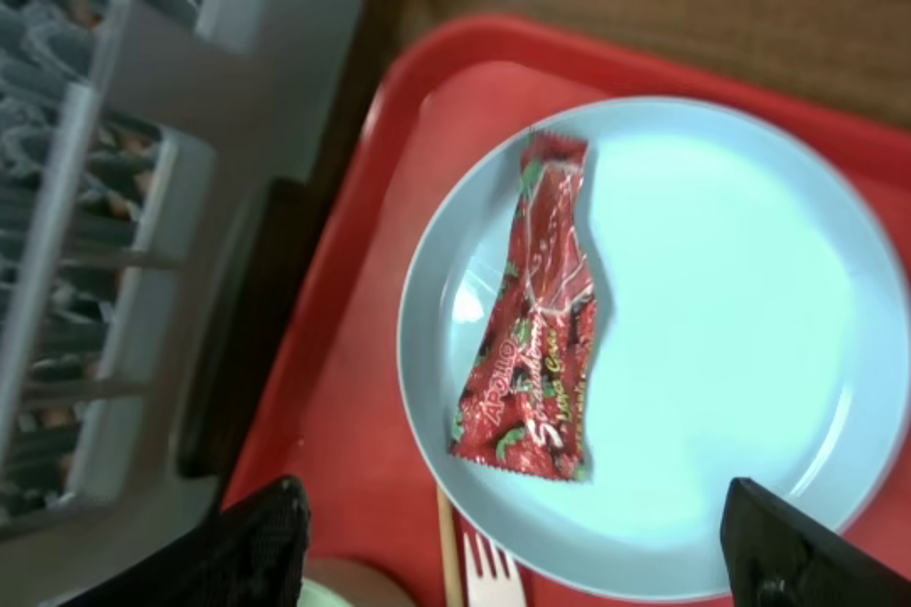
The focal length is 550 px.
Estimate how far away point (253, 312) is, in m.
0.257
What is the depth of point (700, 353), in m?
0.209
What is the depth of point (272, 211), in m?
0.249
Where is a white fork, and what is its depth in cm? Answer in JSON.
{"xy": [491, 584], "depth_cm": 22.8}
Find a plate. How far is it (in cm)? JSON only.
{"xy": [753, 368], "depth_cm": 20.4}
